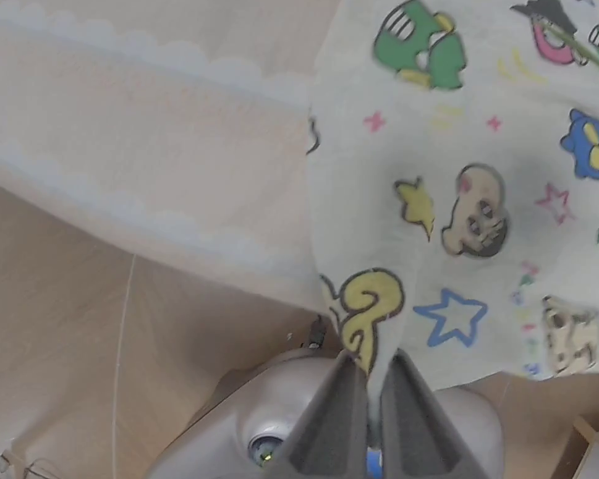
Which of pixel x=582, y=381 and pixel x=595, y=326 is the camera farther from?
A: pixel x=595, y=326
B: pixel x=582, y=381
B: pixel x=582, y=381
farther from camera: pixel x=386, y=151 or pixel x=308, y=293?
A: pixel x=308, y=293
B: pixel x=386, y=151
A: pixel x=308, y=293
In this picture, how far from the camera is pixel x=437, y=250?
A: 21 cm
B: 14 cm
B: 14 cm
